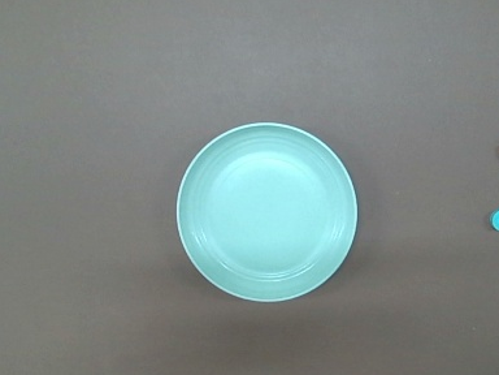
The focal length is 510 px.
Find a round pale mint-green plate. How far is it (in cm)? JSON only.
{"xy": [267, 211], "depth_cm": 57.4}
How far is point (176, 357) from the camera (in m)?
0.61
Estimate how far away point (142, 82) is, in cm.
55.8
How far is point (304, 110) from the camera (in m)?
0.56
